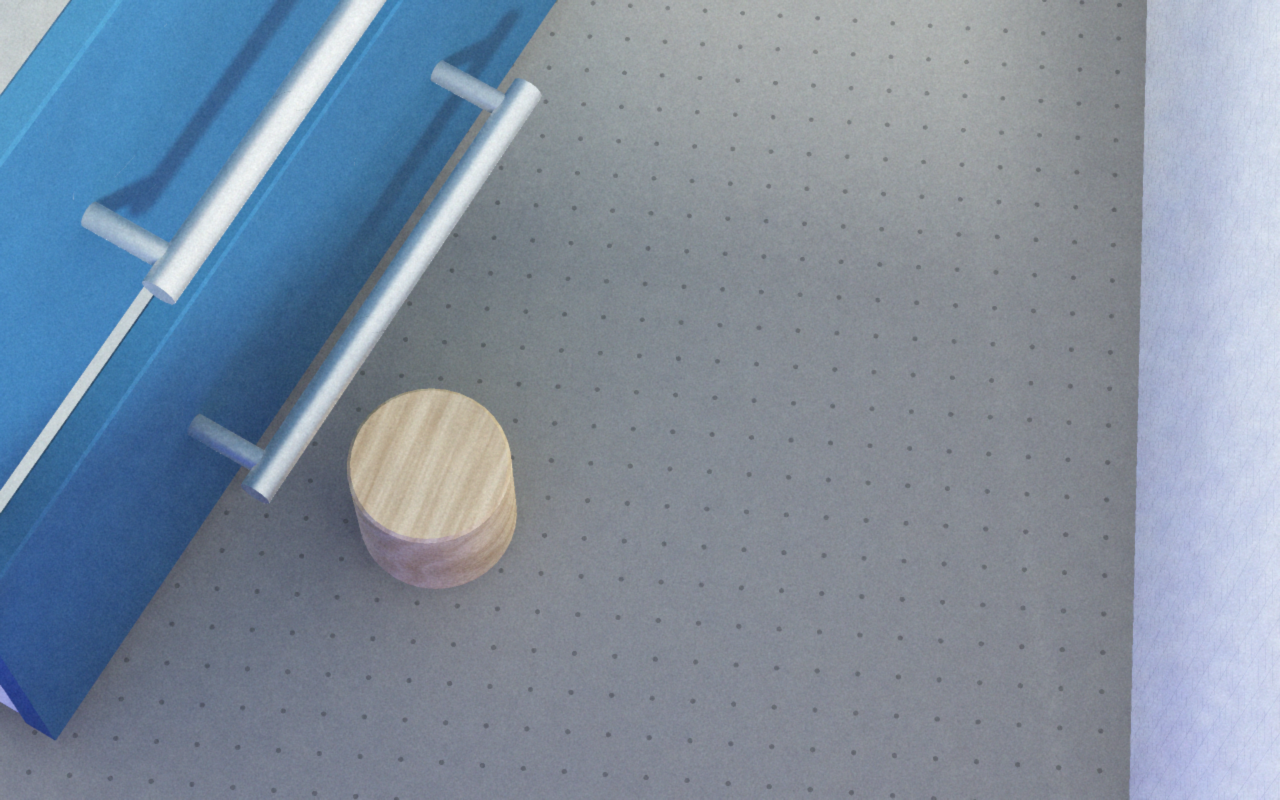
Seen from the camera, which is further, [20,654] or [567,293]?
[567,293]

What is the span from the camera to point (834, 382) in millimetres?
1146

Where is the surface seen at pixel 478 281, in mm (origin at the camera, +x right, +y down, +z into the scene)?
(-58, -42, 1160)

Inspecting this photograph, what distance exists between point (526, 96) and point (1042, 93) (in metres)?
0.209

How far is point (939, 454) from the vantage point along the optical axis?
1.137 m

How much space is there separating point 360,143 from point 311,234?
34 mm

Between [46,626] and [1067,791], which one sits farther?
[1067,791]

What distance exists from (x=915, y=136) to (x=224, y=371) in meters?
0.281

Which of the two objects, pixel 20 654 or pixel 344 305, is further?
pixel 344 305

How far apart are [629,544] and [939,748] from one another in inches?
5.03

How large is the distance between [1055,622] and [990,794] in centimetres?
6.5

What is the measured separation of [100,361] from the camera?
113.7 cm

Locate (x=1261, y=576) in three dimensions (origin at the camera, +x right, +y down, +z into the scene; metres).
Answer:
(0.164, 0.047, 0.858)

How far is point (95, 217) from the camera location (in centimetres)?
90.9

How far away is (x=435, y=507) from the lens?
1.075m

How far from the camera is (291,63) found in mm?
1002

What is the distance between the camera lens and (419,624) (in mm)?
1115

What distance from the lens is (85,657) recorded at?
1073mm

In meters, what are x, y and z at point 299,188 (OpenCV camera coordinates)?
(-0.108, -0.067, 1.030)

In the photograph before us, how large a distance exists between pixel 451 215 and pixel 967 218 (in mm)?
203

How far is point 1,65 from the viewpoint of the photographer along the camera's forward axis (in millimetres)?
1008
